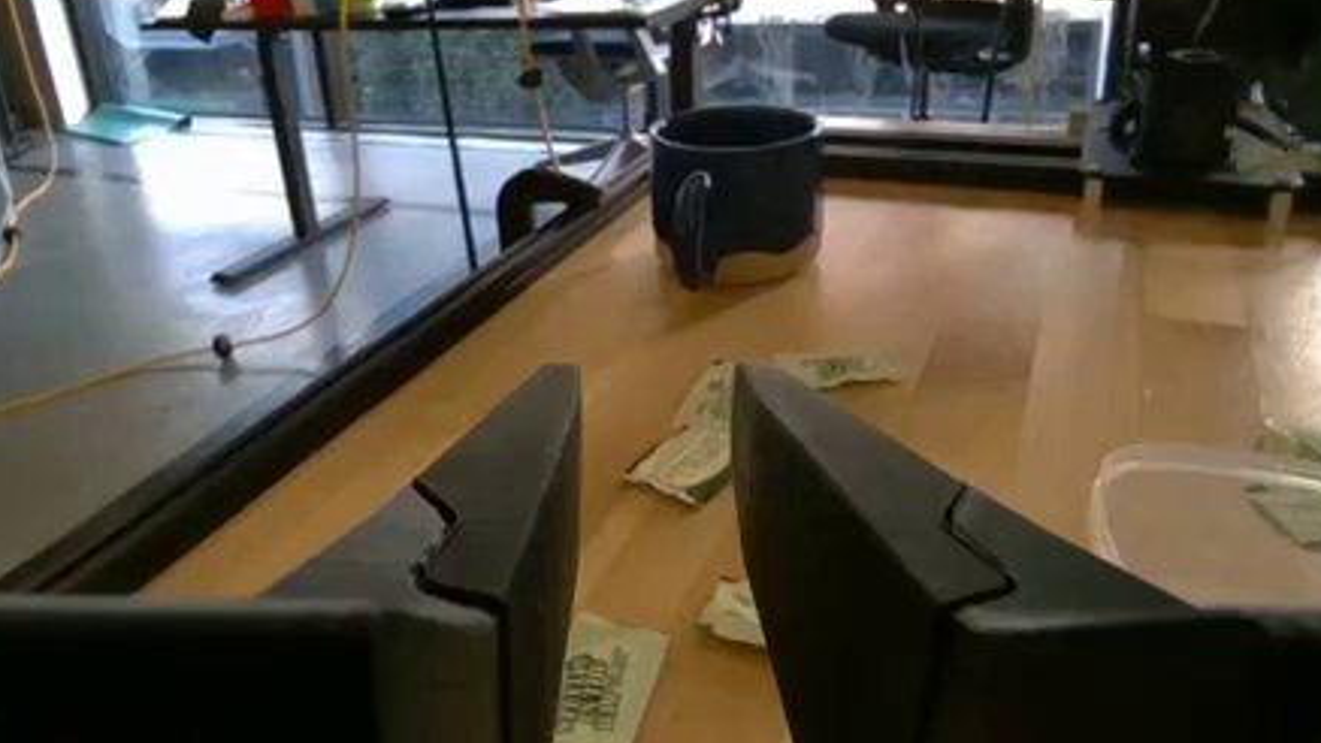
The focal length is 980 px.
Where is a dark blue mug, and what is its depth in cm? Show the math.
Location: (739, 152)
Edge pixels: (653, 199), (819, 194)
Size in pixels = sqrt((819 - 653)^2 + (199 - 194)^2) = 166 px
Real size: about 10.0 cm
Distance = focal length * real size / size in pixels = 980 * 10.0 / 166 = 59.0 cm
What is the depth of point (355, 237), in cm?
325.5
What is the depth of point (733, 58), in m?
3.375
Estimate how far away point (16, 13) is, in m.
4.391
